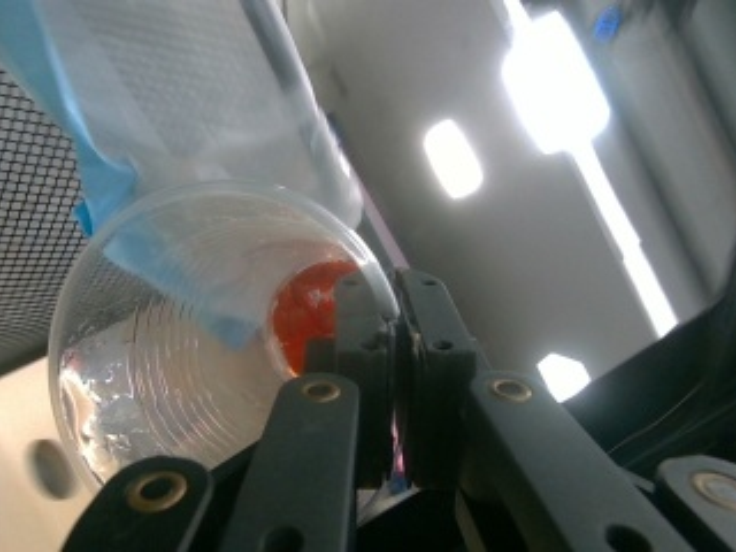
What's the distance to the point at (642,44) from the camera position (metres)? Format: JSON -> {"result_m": 2.710}
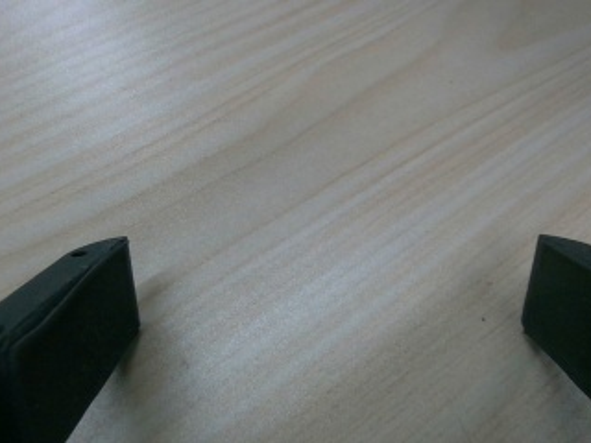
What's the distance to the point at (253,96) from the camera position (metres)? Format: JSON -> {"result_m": 0.158}
